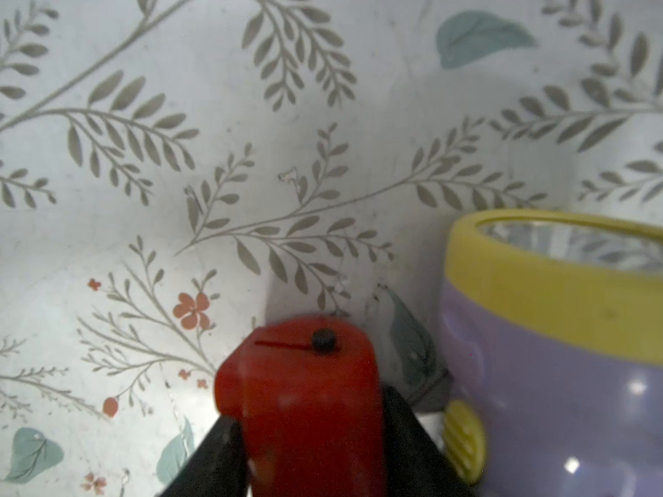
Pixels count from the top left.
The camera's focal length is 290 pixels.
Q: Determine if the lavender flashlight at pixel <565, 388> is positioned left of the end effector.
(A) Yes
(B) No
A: B
